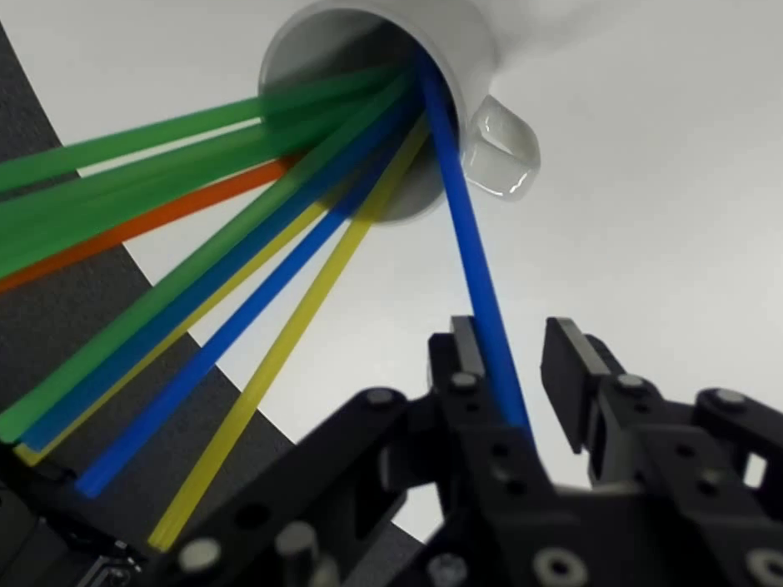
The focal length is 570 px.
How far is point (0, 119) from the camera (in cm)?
155.5
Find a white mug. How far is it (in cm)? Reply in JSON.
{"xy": [357, 32], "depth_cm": 25.8}
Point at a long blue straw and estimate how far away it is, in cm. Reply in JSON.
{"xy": [94, 480], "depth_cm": 18.9}
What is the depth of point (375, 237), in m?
0.39
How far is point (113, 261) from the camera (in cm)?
173.4
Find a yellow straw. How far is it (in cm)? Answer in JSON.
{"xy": [394, 177], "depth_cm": 24.7}
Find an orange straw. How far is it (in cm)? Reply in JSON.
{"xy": [268, 171], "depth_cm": 23.1}
